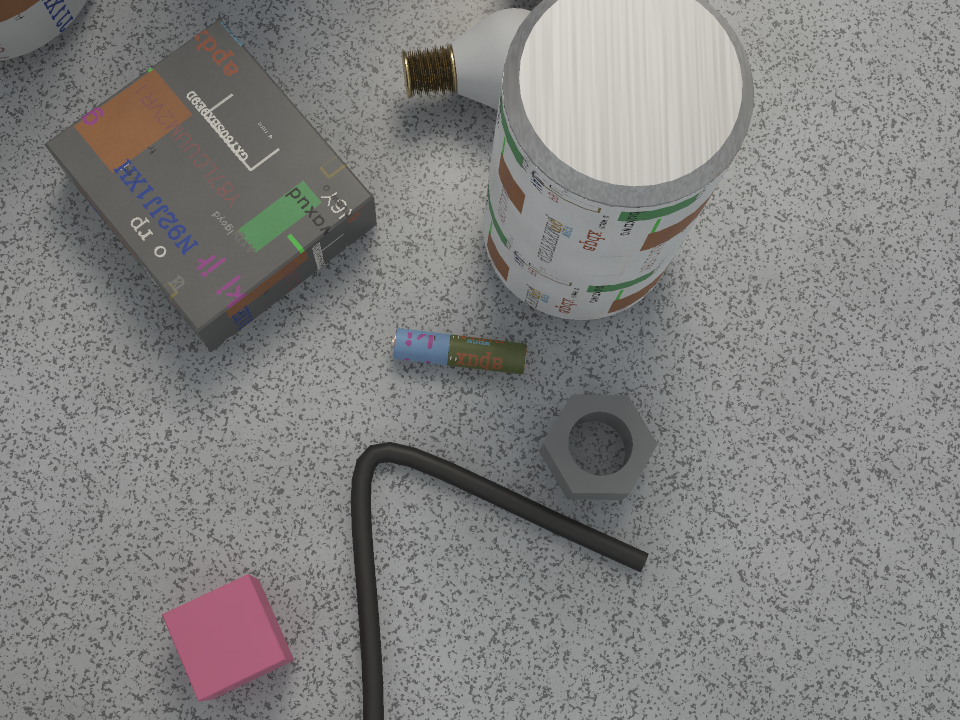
<question>Measured from the camera, is the can located at (609, 147) farther than the battery located at (459, 351)? Write 1 for yes and 0 for no.</question>
<answer>0</answer>
<question>Judge whether the box located at (215, 183) lies more than 1100 mm away from the camera. Write 1 for yes and 0 for no.</question>
<answer>0</answer>
<question>How far does the camera sit from the cube located at (227, 637)? A rough figure will do. Tell me briefly.</question>
<answer>The z-distance from the camera to the cube located at (227, 637) is 398 mm.</answer>
